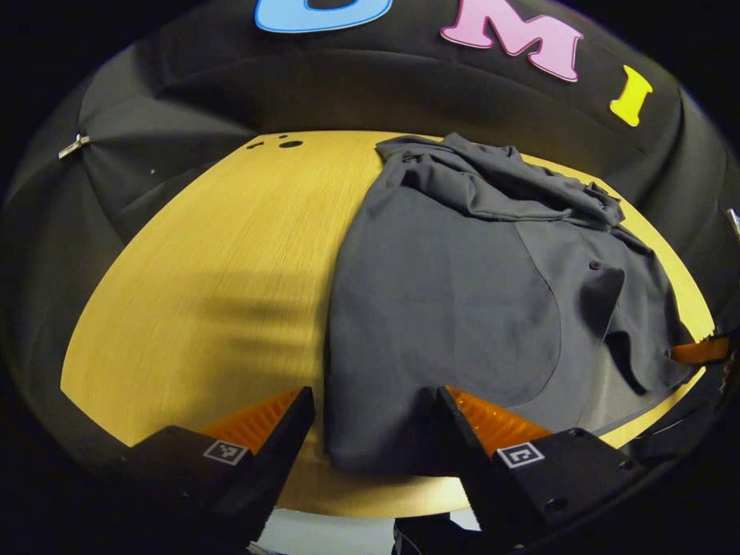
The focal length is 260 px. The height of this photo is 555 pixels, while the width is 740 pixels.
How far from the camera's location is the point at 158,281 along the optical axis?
212 mm

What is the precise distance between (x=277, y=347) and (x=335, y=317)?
50 mm

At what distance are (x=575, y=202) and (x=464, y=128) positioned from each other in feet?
1.259

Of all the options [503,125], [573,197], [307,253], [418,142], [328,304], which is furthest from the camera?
[503,125]

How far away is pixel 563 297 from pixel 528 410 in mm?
135

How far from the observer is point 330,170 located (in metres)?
0.371

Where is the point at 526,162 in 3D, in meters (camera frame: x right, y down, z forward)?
(0.390, -0.333, 0.500)

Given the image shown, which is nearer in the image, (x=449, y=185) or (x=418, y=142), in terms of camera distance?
(x=449, y=185)

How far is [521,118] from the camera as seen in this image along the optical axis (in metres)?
0.445

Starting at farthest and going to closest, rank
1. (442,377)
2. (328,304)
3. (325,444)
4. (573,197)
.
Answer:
(573,197) > (328,304) > (442,377) > (325,444)

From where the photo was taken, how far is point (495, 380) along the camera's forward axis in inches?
6.10

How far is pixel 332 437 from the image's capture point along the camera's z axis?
0.126 metres

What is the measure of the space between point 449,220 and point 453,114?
0.437 metres

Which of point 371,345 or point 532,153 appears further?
point 532,153

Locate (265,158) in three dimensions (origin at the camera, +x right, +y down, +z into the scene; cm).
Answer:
(-21.2, -27.2, 43.7)

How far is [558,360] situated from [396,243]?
19.5 cm

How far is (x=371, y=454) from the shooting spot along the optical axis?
0.385 feet

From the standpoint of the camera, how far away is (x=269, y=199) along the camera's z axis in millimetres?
311

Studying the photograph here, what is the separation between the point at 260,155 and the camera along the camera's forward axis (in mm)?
450

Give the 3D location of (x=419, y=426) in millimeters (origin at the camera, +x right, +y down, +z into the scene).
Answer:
(29, 103, 131)

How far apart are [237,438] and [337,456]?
0.238 ft

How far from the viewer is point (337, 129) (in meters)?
0.551

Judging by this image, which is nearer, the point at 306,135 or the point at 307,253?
the point at 307,253
